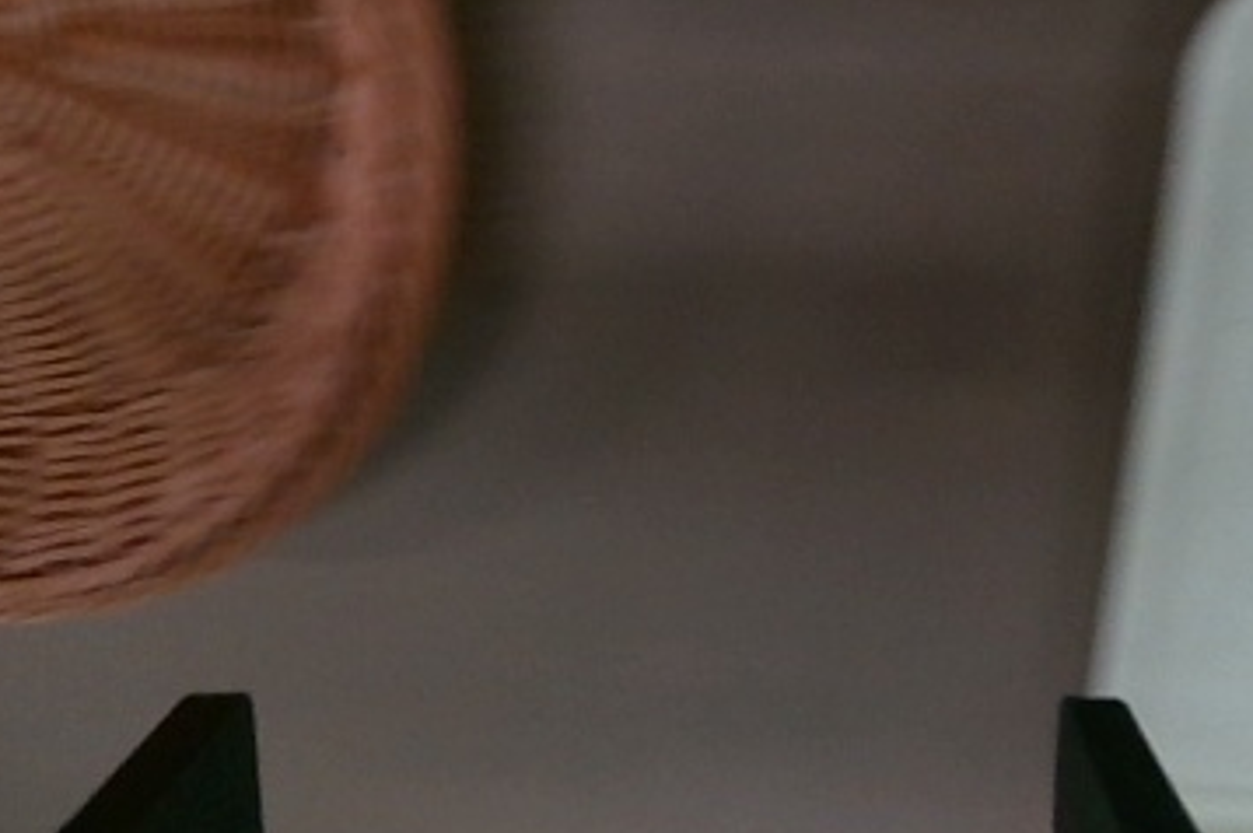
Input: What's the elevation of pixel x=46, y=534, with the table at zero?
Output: Its height is 1.5 in.
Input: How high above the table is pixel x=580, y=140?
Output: Its height is 0.0 in.
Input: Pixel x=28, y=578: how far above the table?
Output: Its height is 1.9 in.
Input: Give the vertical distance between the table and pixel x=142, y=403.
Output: It's 0.6 in up.
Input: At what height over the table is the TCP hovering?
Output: I'd estimate 7.4 in.
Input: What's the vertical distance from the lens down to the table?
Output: The camera is at 12.4 in.
